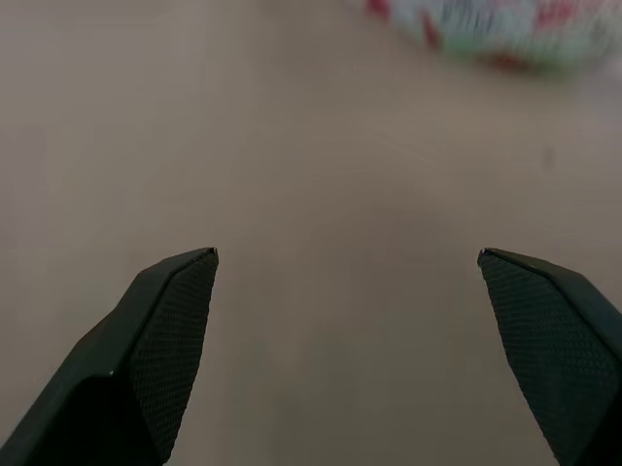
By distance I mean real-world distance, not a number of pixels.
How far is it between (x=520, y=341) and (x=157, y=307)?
0.243 ft

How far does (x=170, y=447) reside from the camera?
0.222 ft

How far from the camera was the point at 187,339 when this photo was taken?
0.08m

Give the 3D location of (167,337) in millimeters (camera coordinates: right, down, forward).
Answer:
(-26, 18, 70)

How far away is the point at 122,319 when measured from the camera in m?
0.06

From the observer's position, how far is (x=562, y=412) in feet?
0.22

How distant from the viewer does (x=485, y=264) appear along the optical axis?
9.8 centimetres

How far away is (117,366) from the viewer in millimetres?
56

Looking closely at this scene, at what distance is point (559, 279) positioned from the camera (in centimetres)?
7.3

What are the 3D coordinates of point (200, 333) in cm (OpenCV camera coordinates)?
(-2.4, 2.2, 8.7)

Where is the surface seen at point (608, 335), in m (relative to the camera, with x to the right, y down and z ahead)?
(0.048, 0.016, 0.060)

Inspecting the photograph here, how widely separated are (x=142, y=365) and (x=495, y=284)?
8.0 cm

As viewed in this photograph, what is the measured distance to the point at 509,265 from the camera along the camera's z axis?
3.41 inches

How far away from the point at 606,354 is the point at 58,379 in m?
0.08

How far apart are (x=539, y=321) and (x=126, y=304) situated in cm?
7.8

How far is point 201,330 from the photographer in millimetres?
88
